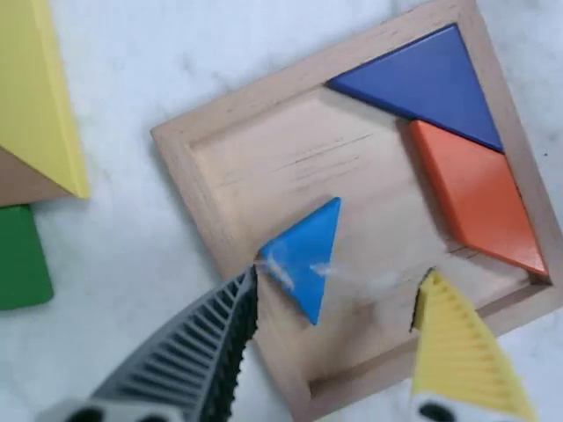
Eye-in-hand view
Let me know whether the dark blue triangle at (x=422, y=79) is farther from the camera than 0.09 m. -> yes
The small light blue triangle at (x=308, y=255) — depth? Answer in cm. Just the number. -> 14.5
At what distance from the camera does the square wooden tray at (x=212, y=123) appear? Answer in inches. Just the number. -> 5.4
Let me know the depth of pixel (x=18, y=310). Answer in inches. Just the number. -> 5.8
